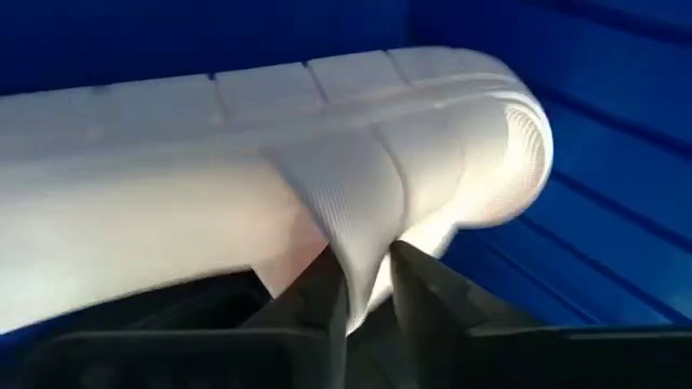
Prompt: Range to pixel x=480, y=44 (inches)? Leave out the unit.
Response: 6.0

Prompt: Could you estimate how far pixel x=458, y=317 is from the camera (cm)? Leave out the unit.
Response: 6.5

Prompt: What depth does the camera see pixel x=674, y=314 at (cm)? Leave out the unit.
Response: 14.2

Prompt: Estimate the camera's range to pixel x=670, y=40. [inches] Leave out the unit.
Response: 4.3

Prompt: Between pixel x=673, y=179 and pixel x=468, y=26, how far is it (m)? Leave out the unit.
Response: 0.096

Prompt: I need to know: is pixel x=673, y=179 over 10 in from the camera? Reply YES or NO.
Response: NO.

